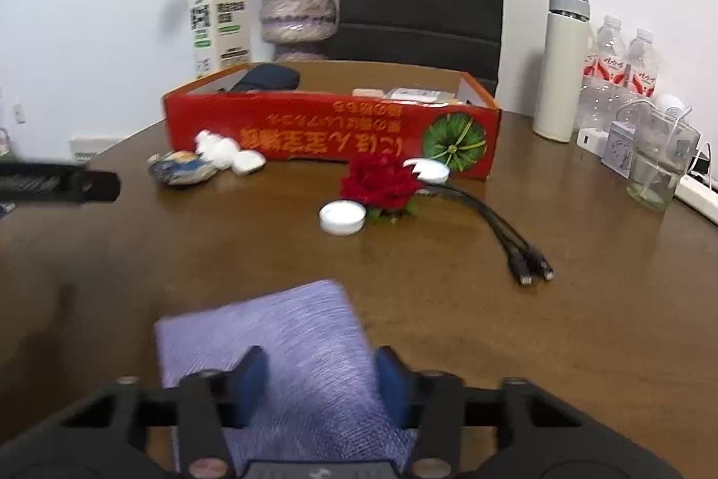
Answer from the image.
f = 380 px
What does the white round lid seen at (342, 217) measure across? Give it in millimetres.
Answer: 31 mm
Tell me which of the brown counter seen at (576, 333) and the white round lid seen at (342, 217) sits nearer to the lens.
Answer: the brown counter
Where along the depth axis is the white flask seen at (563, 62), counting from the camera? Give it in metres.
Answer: 0.387 m
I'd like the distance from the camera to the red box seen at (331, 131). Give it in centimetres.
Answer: 32.5 cm
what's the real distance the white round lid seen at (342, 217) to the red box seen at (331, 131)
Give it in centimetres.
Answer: 11.1 cm
